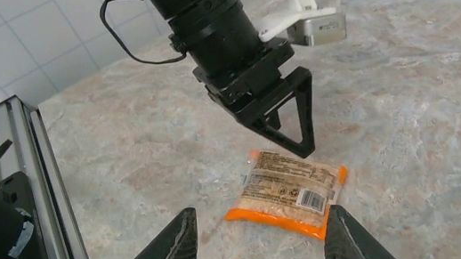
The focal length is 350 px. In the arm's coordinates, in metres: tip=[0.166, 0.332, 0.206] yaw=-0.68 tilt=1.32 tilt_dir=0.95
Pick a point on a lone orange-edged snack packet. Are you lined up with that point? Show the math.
Lone orange-edged snack packet: at (289, 187)
Going straight down, the gripper lands: below the image
Gap right in the image ≈ -0.017 m
Gap up in the image ≈ 0.134 m
Image right, in the arm's axes = (cos(yaw), sin(yaw)) = (cos(-0.68), sin(-0.68)) = (0.778, -0.629)
Image up, in the arm's axes = (-sin(yaw), cos(yaw)) = (0.629, 0.778)
Move = gap right × image right + gap up × image up = -0.017 × (0.778, -0.629) + 0.134 × (0.629, 0.778) = (0.071, 0.115) m
New position = tip + move = (0.166, 0.332) + (0.071, 0.115) = (0.237, 0.447) m
Length of the move = √(0.071² + 0.115²) = 0.135 m
Lined up (within 0.02 m)? 0.135 ≥ 0.02, so no
